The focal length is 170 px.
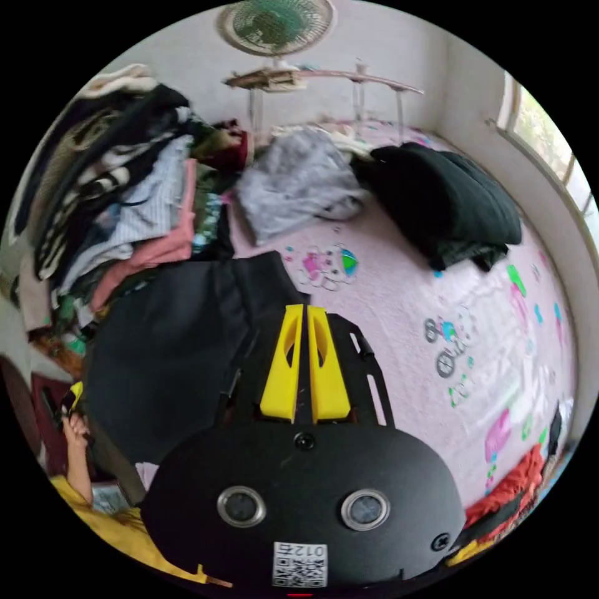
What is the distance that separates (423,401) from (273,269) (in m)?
0.40

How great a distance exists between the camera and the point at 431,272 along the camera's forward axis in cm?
34.2

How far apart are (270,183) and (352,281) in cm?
35.5

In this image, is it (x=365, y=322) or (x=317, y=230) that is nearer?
(x=365, y=322)

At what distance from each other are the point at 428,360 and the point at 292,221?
16.70 inches

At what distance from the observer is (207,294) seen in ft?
0.96

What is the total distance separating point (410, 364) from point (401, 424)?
0.381ft

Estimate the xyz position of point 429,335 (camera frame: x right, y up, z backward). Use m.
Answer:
(0.262, -0.062, -0.298)

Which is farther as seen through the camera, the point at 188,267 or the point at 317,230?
the point at 317,230

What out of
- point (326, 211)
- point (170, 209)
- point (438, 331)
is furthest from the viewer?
point (326, 211)

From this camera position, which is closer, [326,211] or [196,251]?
[196,251]

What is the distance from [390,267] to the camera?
0.36 meters

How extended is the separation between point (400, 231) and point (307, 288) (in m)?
0.29

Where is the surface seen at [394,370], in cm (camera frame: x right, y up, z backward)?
(17.4, -12.3, -28.6)

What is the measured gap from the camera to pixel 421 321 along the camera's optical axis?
0.31 metres

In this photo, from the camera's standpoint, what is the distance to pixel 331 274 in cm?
36.7

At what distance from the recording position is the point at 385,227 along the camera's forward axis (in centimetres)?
39.6

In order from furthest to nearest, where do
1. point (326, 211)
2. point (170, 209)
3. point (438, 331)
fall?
point (326, 211) > point (438, 331) > point (170, 209)

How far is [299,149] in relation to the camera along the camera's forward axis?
35.7cm

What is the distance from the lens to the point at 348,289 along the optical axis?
13.82 inches

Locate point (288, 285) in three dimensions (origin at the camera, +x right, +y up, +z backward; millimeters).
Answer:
(-24, 37, -331)

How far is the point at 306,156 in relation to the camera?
1.152 ft

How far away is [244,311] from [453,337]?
433 mm
